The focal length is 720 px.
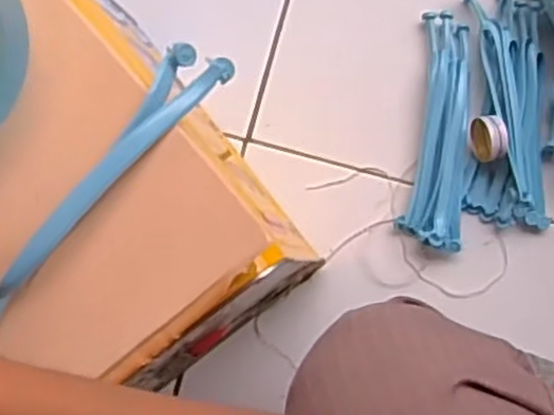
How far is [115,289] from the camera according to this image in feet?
1.384

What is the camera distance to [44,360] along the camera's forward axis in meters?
0.419

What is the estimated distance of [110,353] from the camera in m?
0.418

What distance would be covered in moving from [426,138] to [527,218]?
0.112m

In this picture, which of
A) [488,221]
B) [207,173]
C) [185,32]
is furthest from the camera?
[185,32]

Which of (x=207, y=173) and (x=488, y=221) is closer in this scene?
(x=207, y=173)

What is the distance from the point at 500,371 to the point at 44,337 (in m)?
0.240

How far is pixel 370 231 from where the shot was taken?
0.640m

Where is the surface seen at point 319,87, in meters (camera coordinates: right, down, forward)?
(0.041, -0.108, 0.669)

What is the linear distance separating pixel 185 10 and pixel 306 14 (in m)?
0.109

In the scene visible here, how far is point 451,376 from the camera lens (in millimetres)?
305

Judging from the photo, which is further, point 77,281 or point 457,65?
point 457,65

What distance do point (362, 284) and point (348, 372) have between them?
32.9 centimetres

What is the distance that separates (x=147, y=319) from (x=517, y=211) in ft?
1.102

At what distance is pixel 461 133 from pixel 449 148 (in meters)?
0.017

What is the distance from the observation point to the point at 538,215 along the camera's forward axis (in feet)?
1.981

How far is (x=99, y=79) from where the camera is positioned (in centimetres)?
43.9

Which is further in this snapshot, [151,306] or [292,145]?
[292,145]

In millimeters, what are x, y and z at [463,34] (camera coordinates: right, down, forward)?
(164, -154, 629)

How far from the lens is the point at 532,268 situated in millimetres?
610

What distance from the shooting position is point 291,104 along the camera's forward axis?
670 mm

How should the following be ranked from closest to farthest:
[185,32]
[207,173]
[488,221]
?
[207,173] → [488,221] → [185,32]

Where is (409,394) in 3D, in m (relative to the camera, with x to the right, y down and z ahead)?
(0.056, 0.080, 0.302)
